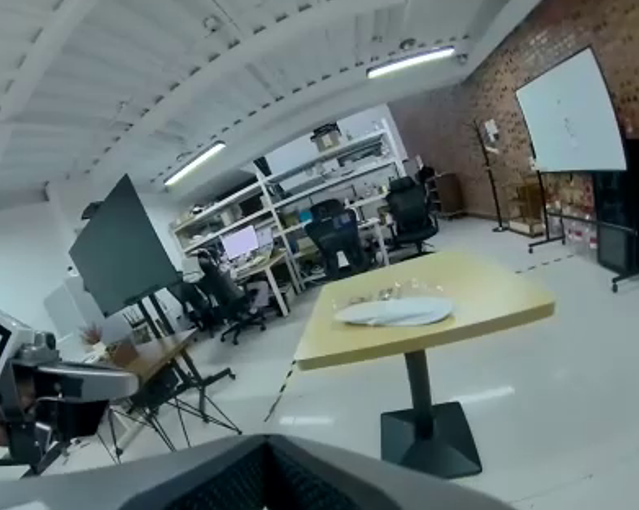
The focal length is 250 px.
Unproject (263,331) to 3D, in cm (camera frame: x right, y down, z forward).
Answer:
(-65.4, 90.0, 279.2)

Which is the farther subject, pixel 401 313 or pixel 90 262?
pixel 90 262

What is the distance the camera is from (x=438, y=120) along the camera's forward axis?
5.150m

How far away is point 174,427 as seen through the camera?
1393 mm

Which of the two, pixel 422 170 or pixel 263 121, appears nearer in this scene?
pixel 263 121

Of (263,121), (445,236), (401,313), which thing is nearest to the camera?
(401,313)

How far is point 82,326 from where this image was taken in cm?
159.4

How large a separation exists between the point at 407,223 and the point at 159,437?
11.926 feet

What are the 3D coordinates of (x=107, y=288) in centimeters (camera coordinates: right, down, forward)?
(-163.1, 18.6, 147.5)

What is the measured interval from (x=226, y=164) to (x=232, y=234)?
1.400 meters

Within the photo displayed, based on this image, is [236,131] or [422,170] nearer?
[236,131]

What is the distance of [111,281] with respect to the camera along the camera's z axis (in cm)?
143.1

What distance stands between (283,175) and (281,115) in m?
0.942

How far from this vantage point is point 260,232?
11.168ft

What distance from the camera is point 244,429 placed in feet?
4.127

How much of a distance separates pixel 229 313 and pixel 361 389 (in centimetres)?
191.6

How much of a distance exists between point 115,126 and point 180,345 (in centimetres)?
269.1

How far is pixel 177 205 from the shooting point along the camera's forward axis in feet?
14.368

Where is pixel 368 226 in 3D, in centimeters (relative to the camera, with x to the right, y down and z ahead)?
(66.7, -39.5, 346.8)

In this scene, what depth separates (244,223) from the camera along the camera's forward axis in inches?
150.93

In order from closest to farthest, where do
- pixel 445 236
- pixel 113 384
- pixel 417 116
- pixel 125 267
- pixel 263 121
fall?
pixel 113 384 < pixel 125 267 < pixel 263 121 < pixel 445 236 < pixel 417 116

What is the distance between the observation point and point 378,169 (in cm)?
363.4

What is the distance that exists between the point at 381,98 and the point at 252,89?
1.969 meters
